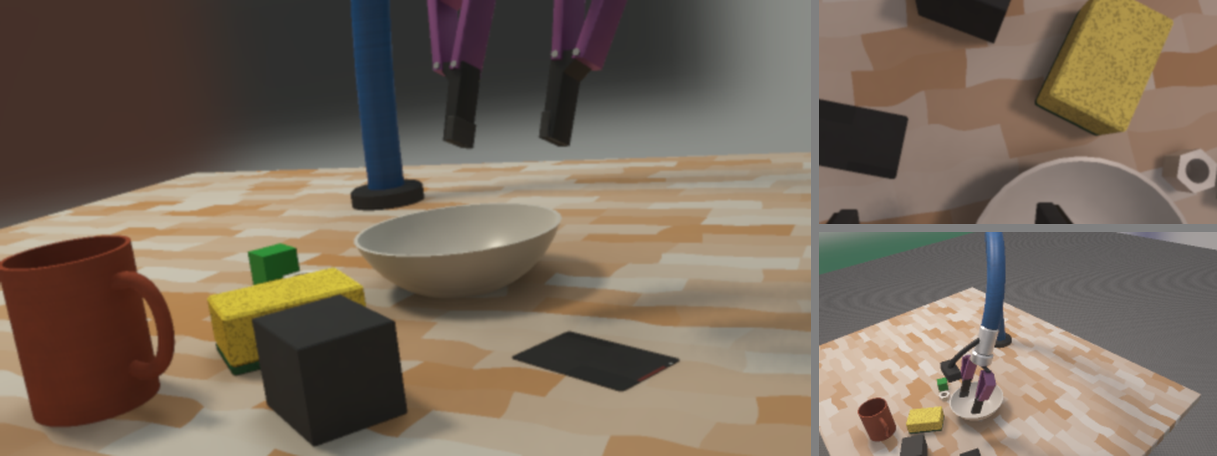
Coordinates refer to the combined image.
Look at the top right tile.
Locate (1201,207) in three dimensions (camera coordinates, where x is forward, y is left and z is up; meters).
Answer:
(0.273, -0.154, -0.085)

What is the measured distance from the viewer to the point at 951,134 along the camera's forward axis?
0.748 feet

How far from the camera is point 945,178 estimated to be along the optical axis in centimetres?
22.1

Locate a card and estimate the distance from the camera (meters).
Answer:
(850, 138), 0.205 meters

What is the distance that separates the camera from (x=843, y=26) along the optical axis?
0.721ft

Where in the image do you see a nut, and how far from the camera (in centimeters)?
(1197,167), 27.0 centimeters

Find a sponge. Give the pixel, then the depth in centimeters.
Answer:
(1105, 63), 22.6 centimeters

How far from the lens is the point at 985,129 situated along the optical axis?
0.774 feet

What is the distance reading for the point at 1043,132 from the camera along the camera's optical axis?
0.248 meters

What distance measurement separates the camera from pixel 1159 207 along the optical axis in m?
0.219

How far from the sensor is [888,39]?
22.8 centimetres

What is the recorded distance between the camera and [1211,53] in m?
0.301
